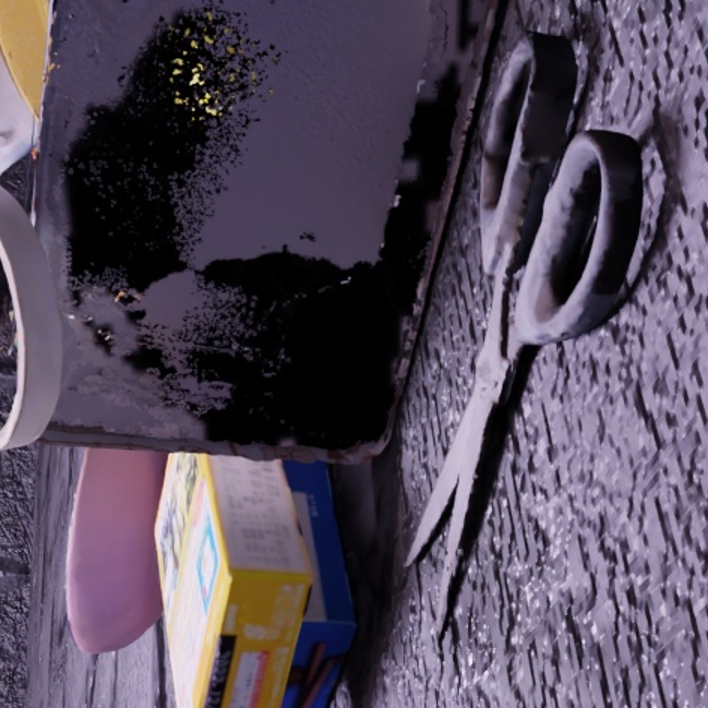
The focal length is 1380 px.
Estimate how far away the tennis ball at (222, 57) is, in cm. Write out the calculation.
Edges: (214, 8), (214, 119)
Real span ≈ 5.5 cm
Span in the image = 119 - 8 = 111 px
Distance = focal length · real span / span in the image = 1380 · 5.5 / 111 = 68.4 cm
